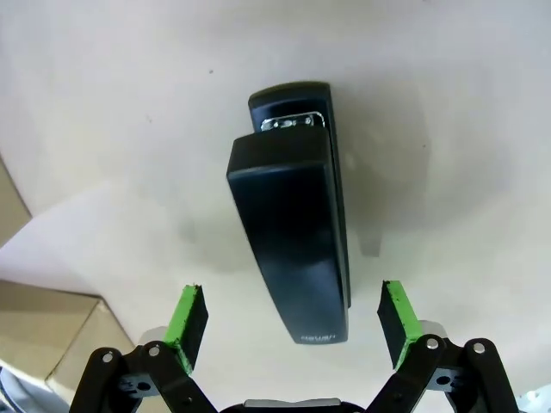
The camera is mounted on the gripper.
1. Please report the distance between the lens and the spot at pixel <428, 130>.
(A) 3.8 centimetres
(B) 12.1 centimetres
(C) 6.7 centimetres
(B) 12.1 centimetres
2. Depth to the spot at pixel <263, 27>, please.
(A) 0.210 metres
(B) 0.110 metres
(B) 0.110 metres
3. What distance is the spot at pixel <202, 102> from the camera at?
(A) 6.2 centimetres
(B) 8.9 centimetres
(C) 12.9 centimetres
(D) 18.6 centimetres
(C) 12.9 centimetres
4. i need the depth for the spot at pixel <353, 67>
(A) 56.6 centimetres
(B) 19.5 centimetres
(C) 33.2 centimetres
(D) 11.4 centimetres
(D) 11.4 centimetres
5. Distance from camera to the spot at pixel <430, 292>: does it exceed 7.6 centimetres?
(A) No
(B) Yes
(B) Yes
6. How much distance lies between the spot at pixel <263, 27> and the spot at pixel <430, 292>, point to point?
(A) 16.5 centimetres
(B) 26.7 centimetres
(A) 16.5 centimetres
